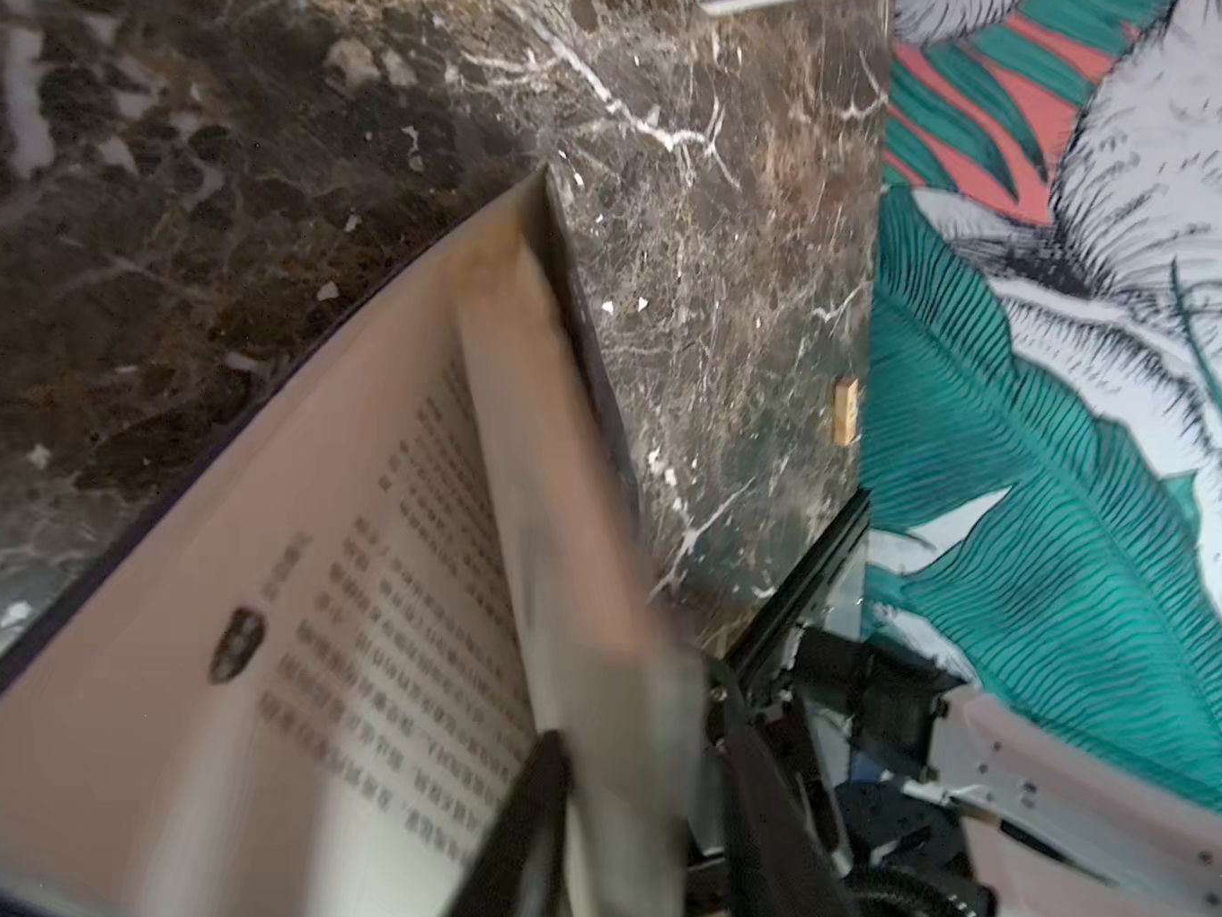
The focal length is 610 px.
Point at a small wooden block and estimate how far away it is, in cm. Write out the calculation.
Pixel: (847, 390)
Edge pixels: (844, 445), (846, 378)
Apparent span = √((846 − 844)² + (445 − 378)²) = 67 px
Physical span ≈ 6.6 cm
Distance = focal length × physical span / apparent span = 610 × 6.6 / 67 = 60.1 cm
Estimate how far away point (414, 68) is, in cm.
18.6
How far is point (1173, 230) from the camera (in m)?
0.586
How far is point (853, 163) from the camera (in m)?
0.563
